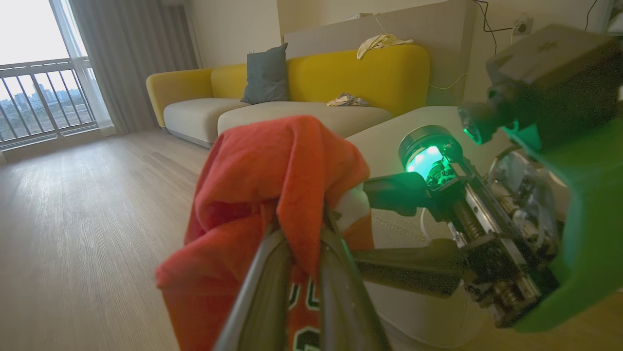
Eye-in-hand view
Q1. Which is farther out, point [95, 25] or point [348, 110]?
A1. point [95, 25]

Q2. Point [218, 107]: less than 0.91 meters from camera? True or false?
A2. false

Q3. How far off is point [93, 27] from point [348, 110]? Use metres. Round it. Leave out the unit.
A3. 3.1

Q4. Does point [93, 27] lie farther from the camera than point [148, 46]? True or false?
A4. false

